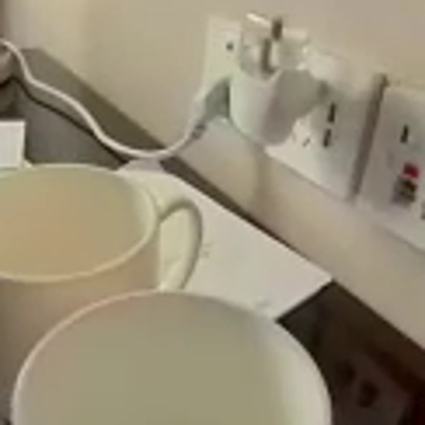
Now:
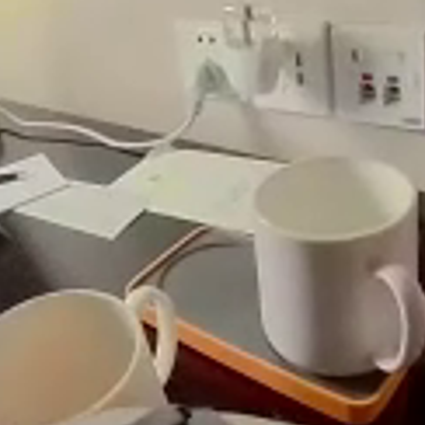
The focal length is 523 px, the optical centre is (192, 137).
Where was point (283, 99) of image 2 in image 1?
[298, 157]
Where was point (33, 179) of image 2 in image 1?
out of view
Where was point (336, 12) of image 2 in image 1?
[397, 64]
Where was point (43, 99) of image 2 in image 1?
[75, 64]
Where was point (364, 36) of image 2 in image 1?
out of view
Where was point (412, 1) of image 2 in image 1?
out of view
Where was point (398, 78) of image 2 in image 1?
out of view
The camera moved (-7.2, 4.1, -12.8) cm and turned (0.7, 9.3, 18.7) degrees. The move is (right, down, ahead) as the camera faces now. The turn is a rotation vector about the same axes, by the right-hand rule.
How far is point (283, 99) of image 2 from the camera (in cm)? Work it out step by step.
In image 1: (298, 157)
Lens distortion: small
With the camera's turn undone = (298, 157) rotated by (-0.7, -9.3, -18.7) degrees = (215, 142)
Disparity in x = 215 − 283 = -68 px
Pixels from centre = 215 − 192 = 23 px
Depth = (focal length × move right − pixels from centre × move ahead) / disparity = (523 × (-7.2) − 23 × (-12.8)) / (-68) = (-3765.6 − (-294.4)) / (-68) = -3471.2 / (-68) = 51.0 cm
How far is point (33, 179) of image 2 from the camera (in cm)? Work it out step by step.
In image 1: out of view, so can't triangulate
Estimated depth ≈ 57.7 cm
